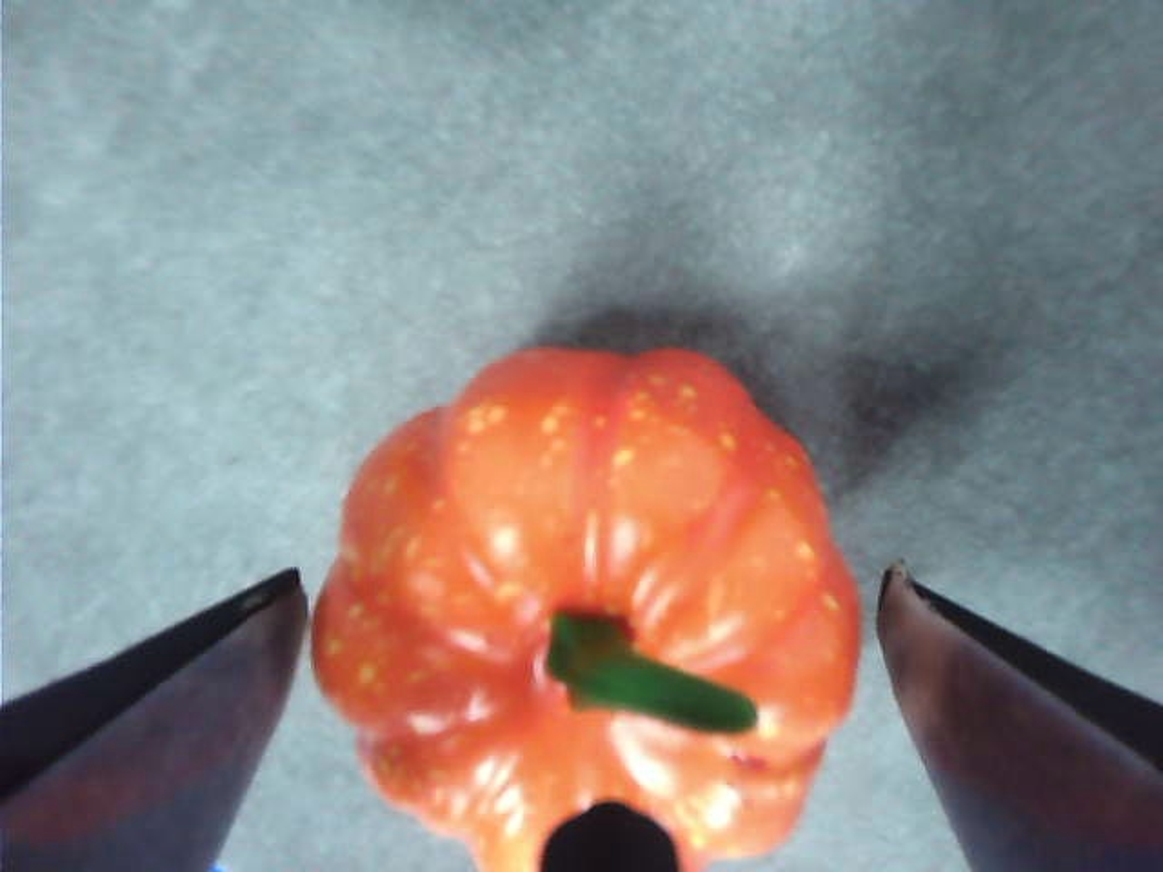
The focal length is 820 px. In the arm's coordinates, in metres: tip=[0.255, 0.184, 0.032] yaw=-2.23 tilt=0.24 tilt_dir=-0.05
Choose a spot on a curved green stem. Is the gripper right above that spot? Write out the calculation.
Curved green stem: pixel (640, 682)
Where the gripper would land: (595, 591)
Error right in the picture: about 0.011 m
Error up in the picture: about 0.009 m (measured in the arm's xy plane; from this camera angle, the point appears below the landing spot)
Picture right, in the arm's axes = (cos(yaw), sin(yaw)) = (cos(-2.23), sin(-2.23)) = (-0.612, -0.790)
Picture up, in the arm's axes = (-sin(yaw), cos(yaw)) = (0.790, -0.612)
Move = error right * picture right + error up * picture up = 0.011 * (-0.612, -0.790) + 0.009 * (0.790, -0.612) = (0.000, -0.014) m
New position = tip + move = (0.255, 0.184) + (0.000, -0.014) = (0.255, 0.170) m
Length of the move = sqrt(0.000^2 + (-0.014)^2) = 0.014 m
Lined up (within 0.02 m)? 0.014 < 0.02, so yes
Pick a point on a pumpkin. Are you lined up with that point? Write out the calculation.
Pumpkin: pixel (586, 589)
Where the gripper would land: (595, 591)
Error right in the picture: about 0.003 m
Error up in the picture: about 0.014 m
Picture right, in the arm's axes = (cos(yaw), sin(yaw)) = (cos(-2.23), sin(-2.23)) = (-0.612, -0.790)
Picture up, in the arm's axes = (-sin(yaw), cos(yaw)) = (0.790, -0.612)
Move = error right * picture right + error up * picture up = 0.003 * (-0.612, -0.790) + 0.014 * (0.790, -0.612) = (0.009, -0.011) m
New position = tip + move = (0.255, 0.184) + (0.009, -0.011) = (0.264, 0.173) m
Length of the move = sqrt(0.009^2 + (-0.011)^2) = 0.014 m
Lined up (within 0.02 m)? 0.014 < 0.02, so yes
